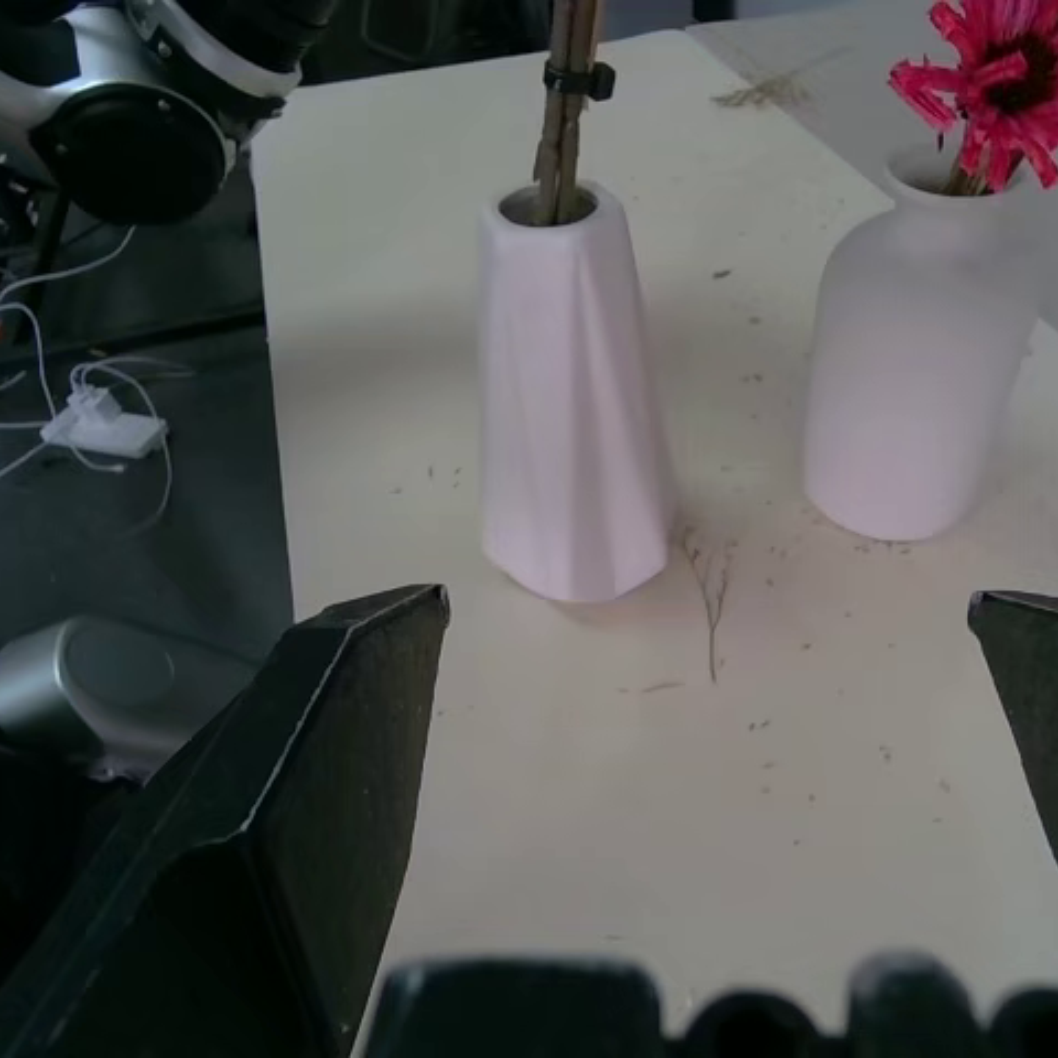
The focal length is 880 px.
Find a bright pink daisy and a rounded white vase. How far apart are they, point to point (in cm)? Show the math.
Bright pink daisy: pixel (1034, 89), depth ≈ 22.0 cm
Rounded white vase: pixel (926, 303), depth ≈ 28.5 cm
Gap in the image plane ≈ 3.9 cm
Depth gap = 28.5 - 22.0 = 6.5 cm
Straight-line distance = sqrt(gap in the image plane^2 + depth gap^2) = sqrt(3.9^2 + 6.5^2) = 7.6 cm
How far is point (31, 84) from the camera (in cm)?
32.0
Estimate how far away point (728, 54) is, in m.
0.76
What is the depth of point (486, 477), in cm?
31.3
